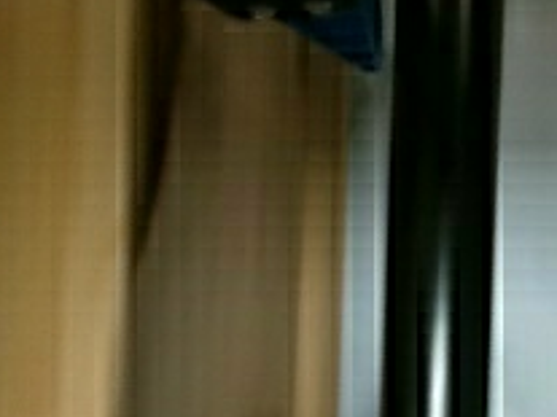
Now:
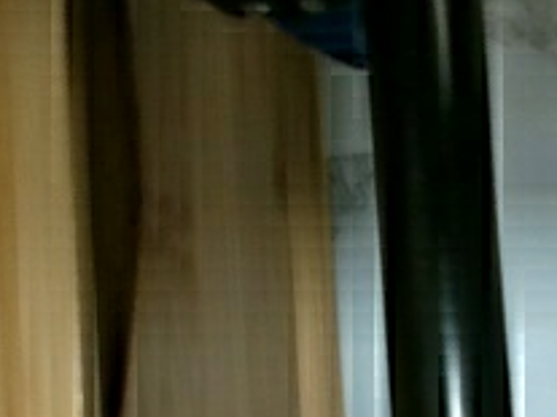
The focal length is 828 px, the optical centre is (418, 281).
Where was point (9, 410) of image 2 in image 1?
[55, 196]
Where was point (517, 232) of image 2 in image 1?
[520, 139]
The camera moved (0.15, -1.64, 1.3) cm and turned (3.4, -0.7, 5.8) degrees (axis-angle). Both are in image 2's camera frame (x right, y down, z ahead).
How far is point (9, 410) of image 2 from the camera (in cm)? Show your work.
Same point in image 1: (55, 196)
Lens distortion: small
With the camera's turn undone = (55, 196) rotated by (-3.4, 0.7, -5.8) degrees = (64, 282)
Shift in y = 282 - 410 = -128 px
Pixels from centre = 282 - 281 = 1 px
Depth = (focal length × move down - pixels from centre × move ahead) / shift = (828 × (-1.64) - 1 × 1.3) / (-128) = (-1357.92 - 1.3) / (-128) = -1359.22 / (-128) = 10.6 cm
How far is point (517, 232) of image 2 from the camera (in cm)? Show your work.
Same point in image 1: (520, 139)
Lens distortion: small
With the camera's turn undone = (520, 139) rotated by (-3.4, 0.7, -5.8) degrees = (517, 179)
Shift in y = 179 - 232 = -53 px
Pixels from centre = 179 - 281 = -102 px
Depth = (focal length × move down - pixels from centre × move ahead) / shift = (828 × (-1.64) - (-102) × 1.3) / (-53) = (-1357.92 - (-132.6)) / (-53) = -1225.32 / (-53) = 23.1 cm
